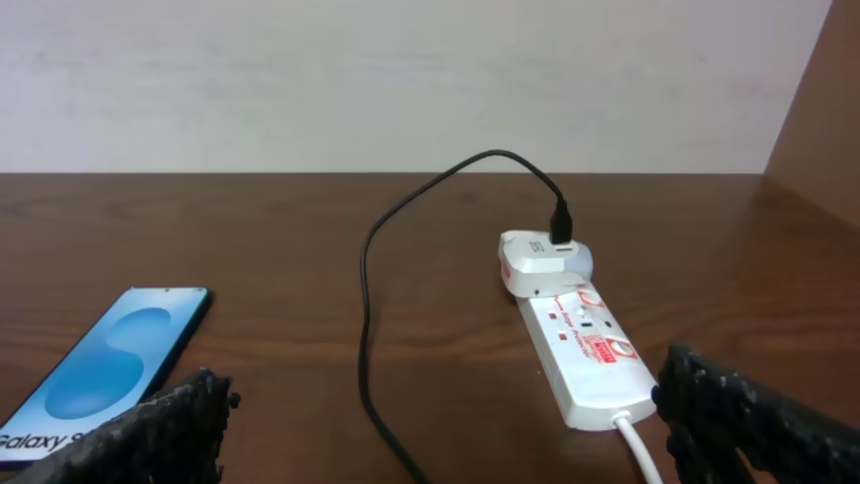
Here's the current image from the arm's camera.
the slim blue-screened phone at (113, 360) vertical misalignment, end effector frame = Down: 0.129 meters.
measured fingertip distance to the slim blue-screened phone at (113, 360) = 0.301 meters.
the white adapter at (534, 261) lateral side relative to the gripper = Right.
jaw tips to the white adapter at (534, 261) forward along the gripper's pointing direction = 0.224 meters.
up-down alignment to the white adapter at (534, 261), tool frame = Down: 0.082 meters.
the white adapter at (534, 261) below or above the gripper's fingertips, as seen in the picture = Above.
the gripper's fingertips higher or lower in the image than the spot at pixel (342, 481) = Higher.
